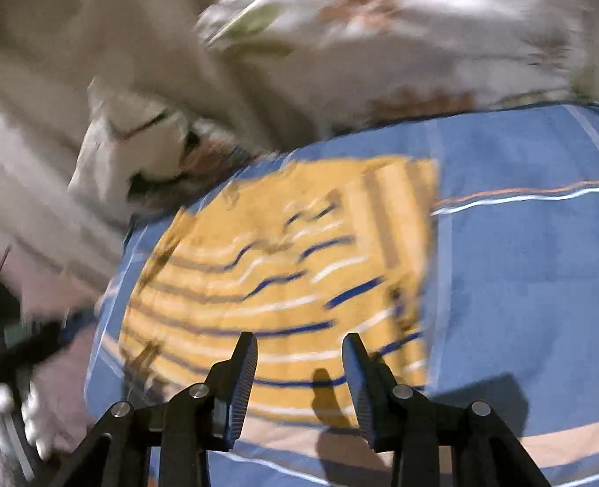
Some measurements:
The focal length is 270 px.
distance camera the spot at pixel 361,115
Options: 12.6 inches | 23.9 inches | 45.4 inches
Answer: 12.6 inches
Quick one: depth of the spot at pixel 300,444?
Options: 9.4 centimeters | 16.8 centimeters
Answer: 16.8 centimeters
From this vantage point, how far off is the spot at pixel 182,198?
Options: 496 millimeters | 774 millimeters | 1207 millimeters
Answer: 496 millimeters
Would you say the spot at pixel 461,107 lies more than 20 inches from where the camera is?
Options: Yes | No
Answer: No
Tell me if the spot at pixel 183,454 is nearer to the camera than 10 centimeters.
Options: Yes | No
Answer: Yes
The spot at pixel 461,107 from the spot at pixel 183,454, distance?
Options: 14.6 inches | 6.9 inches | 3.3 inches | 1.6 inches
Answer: 14.6 inches
